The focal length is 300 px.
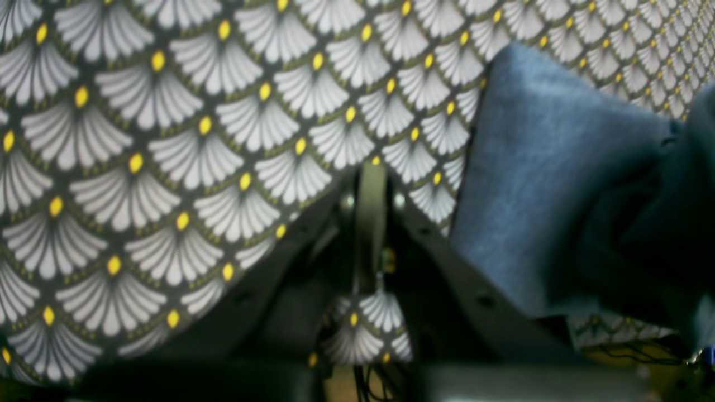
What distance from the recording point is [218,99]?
12.4cm

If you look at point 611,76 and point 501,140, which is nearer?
point 501,140

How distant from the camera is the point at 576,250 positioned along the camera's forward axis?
0.545 ft

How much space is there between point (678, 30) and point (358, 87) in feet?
0.97

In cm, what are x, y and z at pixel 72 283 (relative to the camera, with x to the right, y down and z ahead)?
(-10.6, 2.9, 10.9)

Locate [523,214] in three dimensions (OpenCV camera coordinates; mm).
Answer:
(81, 5, 153)

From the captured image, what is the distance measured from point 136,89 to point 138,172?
0.102 feet

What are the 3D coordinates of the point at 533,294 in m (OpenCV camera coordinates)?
(0.093, 0.050, 0.166)

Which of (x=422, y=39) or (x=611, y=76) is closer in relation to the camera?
(x=422, y=39)

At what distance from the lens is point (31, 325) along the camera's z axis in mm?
105

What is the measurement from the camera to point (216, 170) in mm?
126

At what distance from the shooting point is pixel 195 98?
121mm

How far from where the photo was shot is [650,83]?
232mm

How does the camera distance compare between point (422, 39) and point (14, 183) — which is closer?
point (14, 183)

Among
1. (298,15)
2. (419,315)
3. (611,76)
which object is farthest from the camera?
(611,76)

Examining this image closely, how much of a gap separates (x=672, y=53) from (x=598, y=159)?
0.19 meters

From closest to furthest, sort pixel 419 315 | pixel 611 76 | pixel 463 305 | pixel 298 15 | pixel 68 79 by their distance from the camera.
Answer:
pixel 463 305 → pixel 419 315 → pixel 68 79 → pixel 298 15 → pixel 611 76

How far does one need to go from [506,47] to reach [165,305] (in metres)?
0.21

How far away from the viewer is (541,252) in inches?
6.32

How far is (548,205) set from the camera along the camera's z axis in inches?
6.07

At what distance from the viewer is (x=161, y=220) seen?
11.9cm

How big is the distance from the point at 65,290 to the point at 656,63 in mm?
388

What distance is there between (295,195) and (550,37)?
188mm
